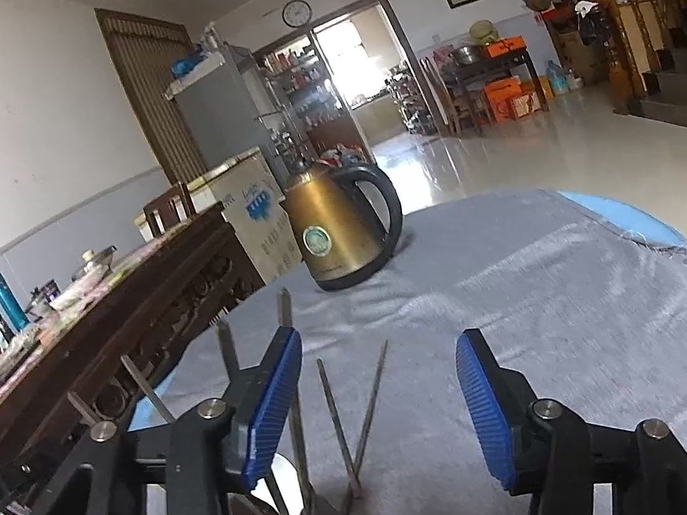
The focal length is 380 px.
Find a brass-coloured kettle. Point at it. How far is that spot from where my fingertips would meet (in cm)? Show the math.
Where the fingertips would meet: pixel (377, 339), depth ≈ 12.9 cm
Brass-coloured kettle: pixel (345, 243), depth ≈ 63.4 cm
Forward = object depth − fingertip depth = 63.4 − 12.9 = 50.5 cm
Right of the fingertips ≈ -4.9 cm
Down from the fingertips ≈ -2.1 cm
Distance = √(forward² + right² + down²) = √(50.5² + (-4.9)² + (-2.1)²) = 50.8 cm
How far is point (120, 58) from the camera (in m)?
2.190
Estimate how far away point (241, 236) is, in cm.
191.2
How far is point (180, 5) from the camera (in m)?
3.057
